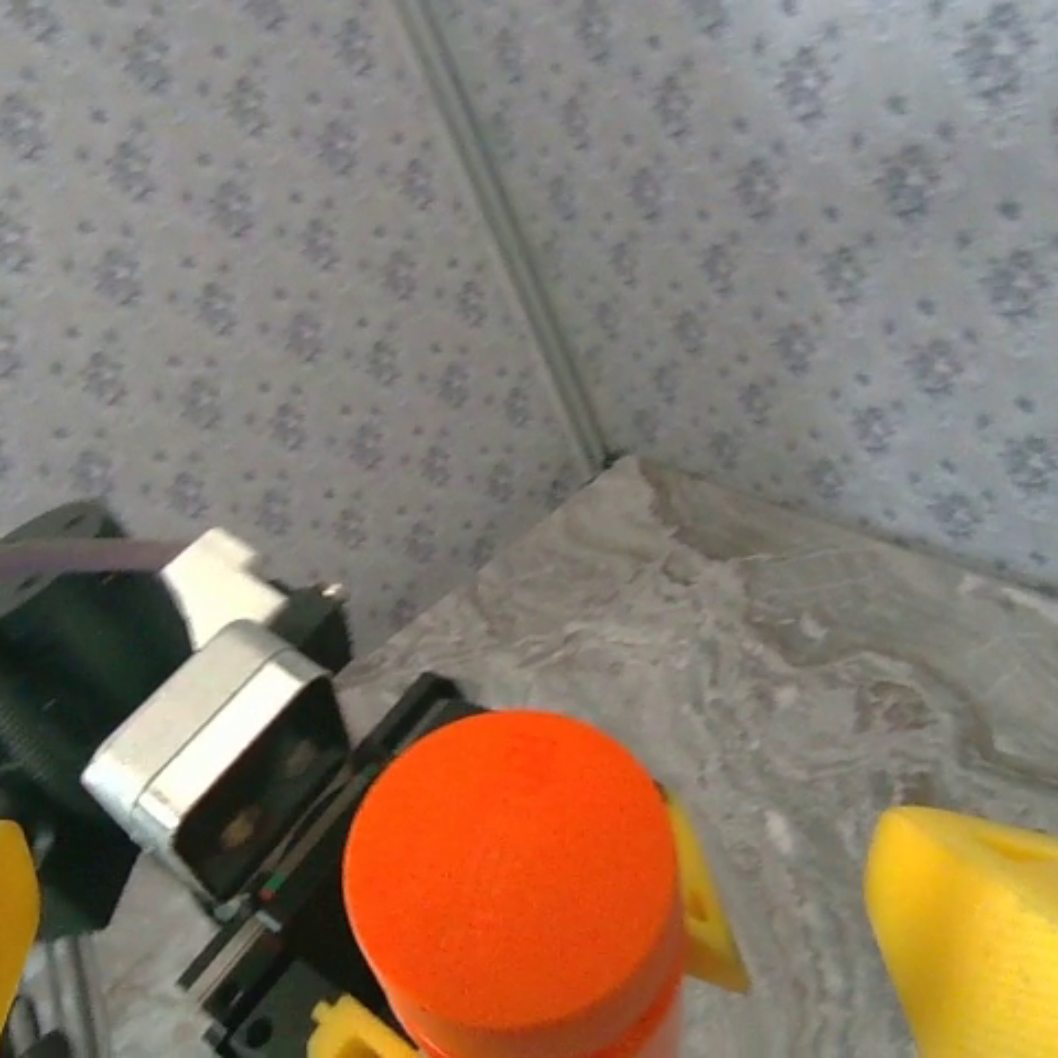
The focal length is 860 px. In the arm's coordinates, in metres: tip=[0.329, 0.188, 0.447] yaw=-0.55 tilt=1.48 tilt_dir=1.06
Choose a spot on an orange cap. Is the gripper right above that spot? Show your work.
Orange cap: at (514, 909)
Spot straight below the gripper: (546, 1000)
Offset right in the image: about -0.001 m
Offset up in the image: about 0.012 m
Image right, in the arm's axes = (cos(yaw), sin(yaw)) = (cos(-0.55), sin(-0.55)) = (0.853, -0.523)
Image up, in the arm's axes = (-sin(yaw), cos(yaw)) = (0.523, 0.853)
Move = offset right * image right + offset up * image up = -0.001 * (0.853, -0.523) + 0.012 * (0.523, 0.853) = (0.005, 0.011) m
Target = tip + move = (0.329, 0.188) + (0.005, 0.011) = (0.334, 0.199) m
Length of the move = sqrt(0.005^2 + 0.011^2) = 0.012 m
Lined up (within 0.02 m)? 0.012 < 0.02, so yes
